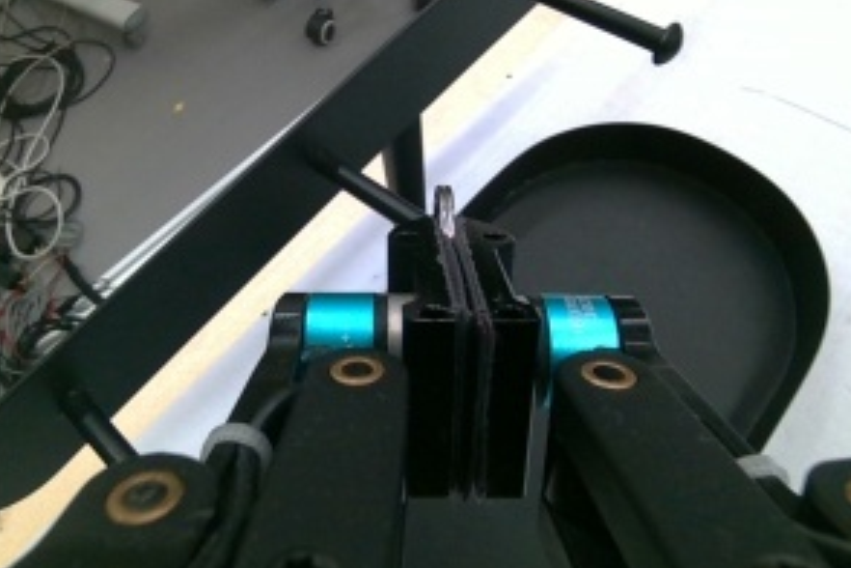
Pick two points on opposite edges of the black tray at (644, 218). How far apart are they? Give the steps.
Actual span ≈ 15.3 cm
Edge pixels: (521, 155), (817, 347)
Apparent span = √((817 − 521)² + (347 − 155)²) = 353 px
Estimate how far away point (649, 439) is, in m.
0.061
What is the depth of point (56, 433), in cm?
11.5
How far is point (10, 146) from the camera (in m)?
1.303
